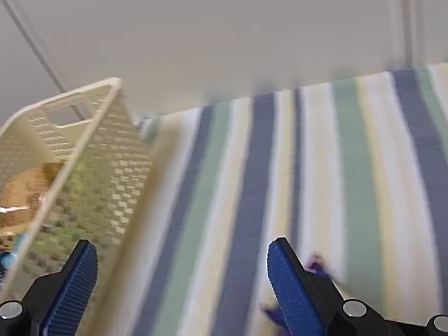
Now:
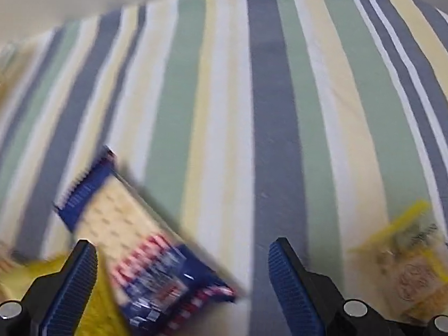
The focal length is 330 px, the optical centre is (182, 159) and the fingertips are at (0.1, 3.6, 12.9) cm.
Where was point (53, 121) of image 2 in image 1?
[230, 213]
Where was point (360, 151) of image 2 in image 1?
out of view
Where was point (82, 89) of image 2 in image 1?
[255, 180]
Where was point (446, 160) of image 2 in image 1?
out of view
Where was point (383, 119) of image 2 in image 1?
out of view
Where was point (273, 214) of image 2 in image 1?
out of view
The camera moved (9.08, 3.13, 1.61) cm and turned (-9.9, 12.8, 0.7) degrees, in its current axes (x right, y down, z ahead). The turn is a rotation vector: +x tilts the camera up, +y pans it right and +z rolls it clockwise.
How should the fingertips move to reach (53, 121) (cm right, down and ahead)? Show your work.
In image 1: (230, 213)
Lens distortion: too large to triangulate
Depth by eye: about 27.1 cm
Right of the camera: about -11.3 cm
Down from the camera: about -3.4 cm
Offset = (right, down, depth) - fingertips = (-11.3, -3.4, 27.1) - (0.1, 3.6, 12.9) = (-11.4, -7.0, 14.2) cm
If I closed now, would that point be between the fingertips? no
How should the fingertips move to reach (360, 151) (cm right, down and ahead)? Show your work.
In image 1: out of view, so can't triangulate
Depth by eye: about 18.3 cm
Right of the camera: about 11.1 cm
Down from the camera: about -0.5 cm
Offset = (right, down, depth) - fingertips = (11.1, -0.5, 18.3) - (0.1, 3.6, 12.9) = (11.0, -4.1, 5.4) cm
If I closed now, would that point be between the fingertips? no
